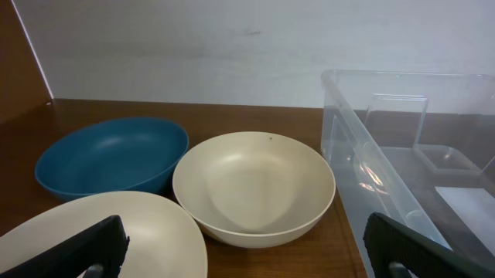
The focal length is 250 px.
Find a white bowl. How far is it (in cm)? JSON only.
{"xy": [253, 181], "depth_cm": 37.2}
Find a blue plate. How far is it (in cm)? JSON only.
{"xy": [119, 155], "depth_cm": 42.6}
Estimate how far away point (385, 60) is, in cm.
55.2
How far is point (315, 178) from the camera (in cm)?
33.2
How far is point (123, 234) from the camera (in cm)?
9.6
